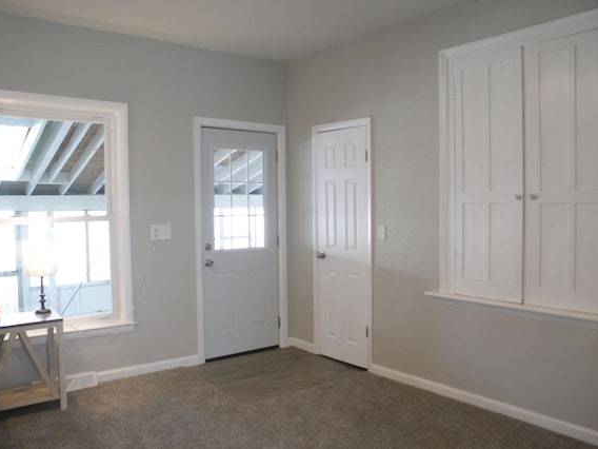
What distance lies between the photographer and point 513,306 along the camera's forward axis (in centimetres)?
295

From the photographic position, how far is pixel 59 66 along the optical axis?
347 centimetres

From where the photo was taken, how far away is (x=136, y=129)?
3.81 meters

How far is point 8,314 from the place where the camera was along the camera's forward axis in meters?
3.26

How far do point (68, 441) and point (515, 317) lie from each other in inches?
108

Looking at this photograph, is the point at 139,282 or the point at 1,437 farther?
the point at 139,282

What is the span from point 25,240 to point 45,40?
143cm

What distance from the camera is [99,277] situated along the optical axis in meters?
3.80

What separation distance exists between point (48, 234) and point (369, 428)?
8.69ft

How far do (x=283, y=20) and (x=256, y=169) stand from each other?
4.66 ft

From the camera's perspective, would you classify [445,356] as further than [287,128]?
No

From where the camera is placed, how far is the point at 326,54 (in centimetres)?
421

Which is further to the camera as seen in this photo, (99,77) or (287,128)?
(287,128)

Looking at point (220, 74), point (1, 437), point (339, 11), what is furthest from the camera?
point (220, 74)

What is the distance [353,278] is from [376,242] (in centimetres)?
40

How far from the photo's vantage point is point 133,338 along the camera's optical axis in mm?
3819

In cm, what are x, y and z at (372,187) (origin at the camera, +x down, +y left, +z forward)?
(-30, -58, 383)

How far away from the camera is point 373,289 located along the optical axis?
3849 millimetres

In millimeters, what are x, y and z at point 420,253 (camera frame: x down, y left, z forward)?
(211, -884, 3502)

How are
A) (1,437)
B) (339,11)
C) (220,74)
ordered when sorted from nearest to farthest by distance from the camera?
(1,437), (339,11), (220,74)

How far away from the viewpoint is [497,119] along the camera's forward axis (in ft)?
10.0

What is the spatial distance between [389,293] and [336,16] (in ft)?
6.84

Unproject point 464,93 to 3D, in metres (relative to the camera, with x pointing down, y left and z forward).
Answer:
(-0.87, -1.11, 3.22)
